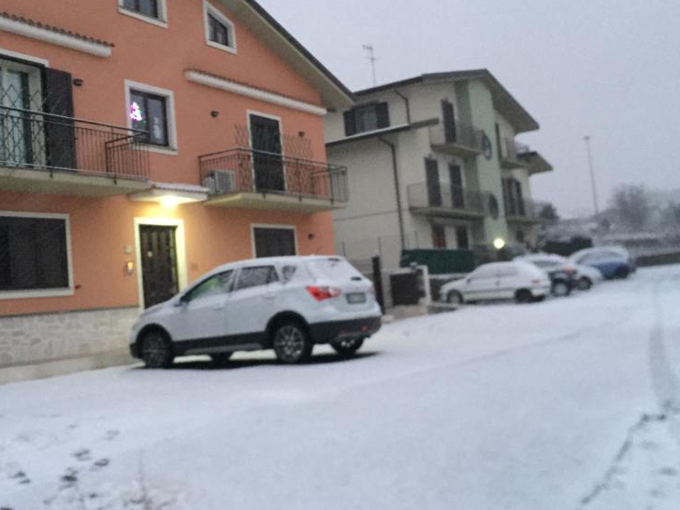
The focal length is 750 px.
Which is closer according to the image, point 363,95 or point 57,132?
point 57,132

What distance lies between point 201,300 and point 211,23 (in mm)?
9197

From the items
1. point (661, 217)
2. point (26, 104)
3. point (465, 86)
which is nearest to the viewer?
point (26, 104)

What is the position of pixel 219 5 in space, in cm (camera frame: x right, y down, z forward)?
(-304, -630, 1871)

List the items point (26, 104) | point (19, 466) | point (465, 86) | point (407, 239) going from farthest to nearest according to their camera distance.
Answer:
1. point (465, 86)
2. point (407, 239)
3. point (26, 104)
4. point (19, 466)

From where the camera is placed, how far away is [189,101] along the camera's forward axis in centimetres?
1696

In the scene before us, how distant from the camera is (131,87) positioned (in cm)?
1554

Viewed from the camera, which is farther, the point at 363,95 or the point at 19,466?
the point at 363,95

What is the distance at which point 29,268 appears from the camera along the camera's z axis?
13094 mm

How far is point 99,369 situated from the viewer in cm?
1315

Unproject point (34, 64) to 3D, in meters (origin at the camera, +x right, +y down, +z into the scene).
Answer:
(-5.56, -3.47, 13.50)

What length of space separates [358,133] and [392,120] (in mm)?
1670

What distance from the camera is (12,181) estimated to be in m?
12.2

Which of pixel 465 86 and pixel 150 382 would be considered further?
pixel 465 86

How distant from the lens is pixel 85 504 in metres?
4.75

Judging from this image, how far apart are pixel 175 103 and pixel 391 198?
47.4ft

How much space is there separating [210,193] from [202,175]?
0.72 metres

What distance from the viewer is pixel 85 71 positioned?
14.5 metres

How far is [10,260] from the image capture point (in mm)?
12803

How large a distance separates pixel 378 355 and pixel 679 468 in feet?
22.6

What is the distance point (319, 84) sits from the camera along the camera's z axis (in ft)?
70.3

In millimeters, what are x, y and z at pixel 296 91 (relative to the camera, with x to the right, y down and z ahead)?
(-1192, -4528, 20732)

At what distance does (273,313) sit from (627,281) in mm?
25511
